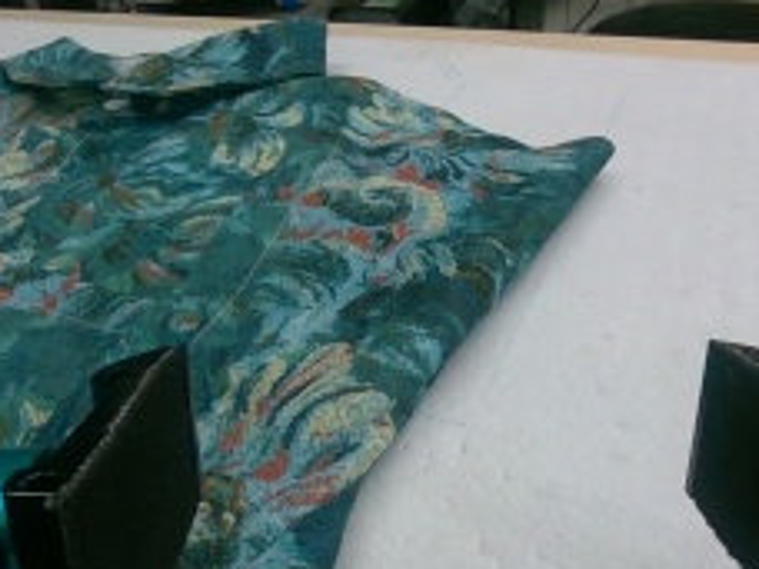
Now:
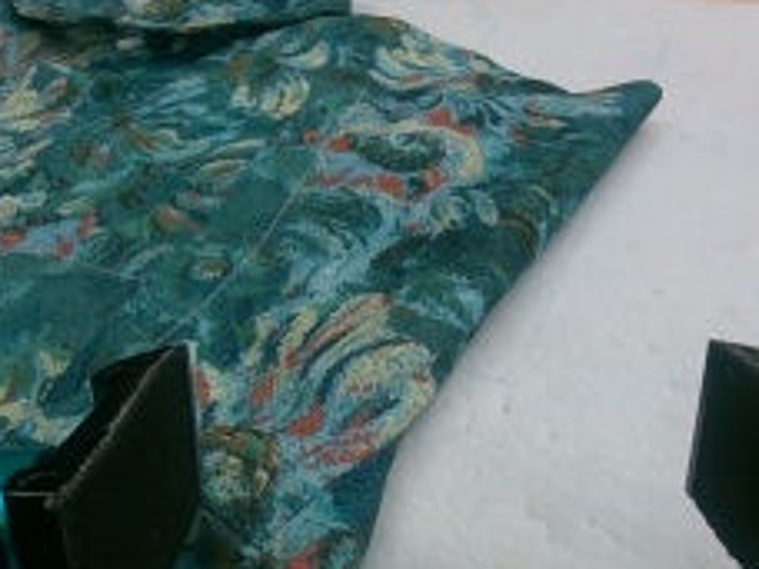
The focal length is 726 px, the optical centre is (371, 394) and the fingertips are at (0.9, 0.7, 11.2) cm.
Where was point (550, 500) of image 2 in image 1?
[503, 536]
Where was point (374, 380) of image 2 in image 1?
[336, 426]
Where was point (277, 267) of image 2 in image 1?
[251, 319]
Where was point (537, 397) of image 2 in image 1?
[492, 439]
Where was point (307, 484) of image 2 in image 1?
[271, 525]
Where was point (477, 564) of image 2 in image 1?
out of view
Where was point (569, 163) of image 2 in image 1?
[524, 216]
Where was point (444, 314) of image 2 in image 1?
[402, 363]
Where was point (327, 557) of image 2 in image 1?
out of view
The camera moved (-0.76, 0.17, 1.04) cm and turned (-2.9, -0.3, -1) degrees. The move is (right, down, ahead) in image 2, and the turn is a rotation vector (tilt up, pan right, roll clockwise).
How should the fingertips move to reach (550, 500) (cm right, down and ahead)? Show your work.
Match in image 1: (503, 536)
Lens distortion: small
Corrected for the turn = (503, 536) rotated by (2.9, 0.3, 1) degrees = (504, 501)
Parallax in x = 504 - 550 = -46 px
Pixels from centre = 504 - 371 = 133 px
Depth = (focal length * move right - pixels from centre * move ahead) / parallax = (726 * (-0.76) - 133 * 1.04) / (-46) = (-551.76 - 138.32) / (-46) = -690.08 / (-46) = 15.0 cm
Right of the camera = (x - centre x) * depth / focal length = (550 - 371) * 15.0 / 726 = 3.7 cm
Down from the camera = (y - centre y) * depth / focal length = (500 - 394) * 15.0 / 726 = 2.2 cm
From the fingertips = (right, down, depth) - fingertips = (3.7, 2.2, 15.0) - (0.9, 0.7, 11.2) = (2.8, 1.5, 3.8) cm
Is that point where the fingertips would close? no
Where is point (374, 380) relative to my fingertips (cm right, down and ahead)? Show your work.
Match in image 1: (336, 426)
Lens distortion: small
Corrected for the turn = (336, 426) rotated by (2.9, 0.3, 1) degrees = (340, 389)
Parallax in x = 340 - 374 = -34 px
Pixels from centre = 340 - 371 = -31 px
Depth = (focal length * move right - pixels from centre * move ahead) / parallax = (726 * (-0.76) - (-31) * 1.04) / (-34) = (-551.76 - (-32.24)) / (-34) = -519.52 / (-34) = 15.3 cm
Right of the camera = (x - centre x) * depth / focal length = (374 - 371) * 15.3 / 726 = 0.1 cm
Down from the camera = (y - centre y) * depth / focal length = (380 - 394) * 15.3 / 726 = -0.3 cm
From the fingertips = (right, down, depth) - fingertips = (0.1, -0.3, 15.3) - (0.9, 0.7, 11.2) = (-0.8, -1.0, 4.1) cm
Is that point where the fingertips would close? no
